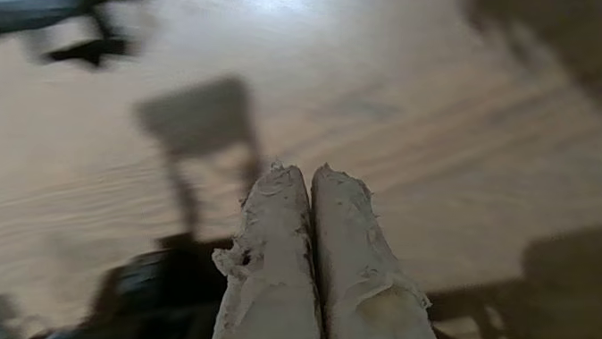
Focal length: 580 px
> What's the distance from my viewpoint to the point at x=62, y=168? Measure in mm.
723mm
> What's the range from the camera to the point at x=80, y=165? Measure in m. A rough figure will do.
0.72m
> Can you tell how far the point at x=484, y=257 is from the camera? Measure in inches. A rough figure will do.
28in
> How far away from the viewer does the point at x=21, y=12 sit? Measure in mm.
478mm
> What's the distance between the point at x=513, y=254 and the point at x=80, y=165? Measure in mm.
551mm
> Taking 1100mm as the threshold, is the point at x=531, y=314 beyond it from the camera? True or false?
false
